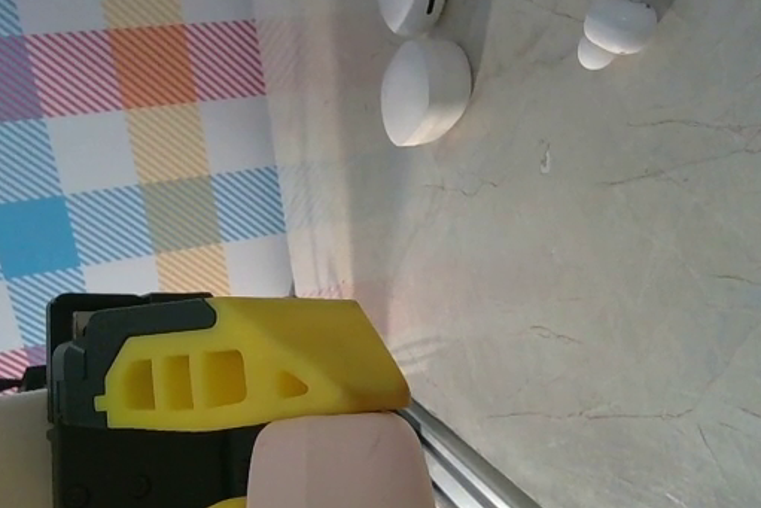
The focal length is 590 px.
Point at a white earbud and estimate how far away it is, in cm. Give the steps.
Position in the image: (618, 26)
Edge pixels: (584, 27), (646, 44)
Apparent size = √((646 - 584)² + (44 - 27)²) = 64 px
Real size ≈ 1.8 cm
Distance = focal length × real size / apparent size = 590 × 1.8 / 64 = 16.6 cm
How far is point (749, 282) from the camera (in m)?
0.158
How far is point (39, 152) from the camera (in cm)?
67.1
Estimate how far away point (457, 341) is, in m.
0.336
